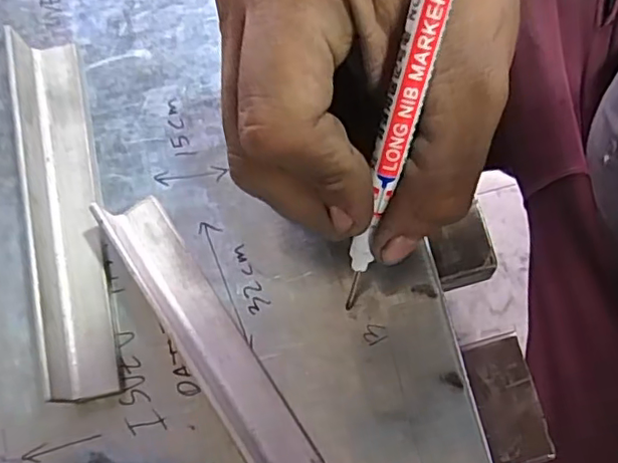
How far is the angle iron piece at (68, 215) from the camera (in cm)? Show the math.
Edge pixels: (44, 48), (82, 402)
True size ≈ 13.8 cm
Size in the image = sqrt((82 - 44)^2 + (402 - 48)^2) = 356 px
Focal length ≈ 580 px
Distance from the camera = focal length * true size / size in the image = 580 * 13.8 / 356 = 22.5 cm
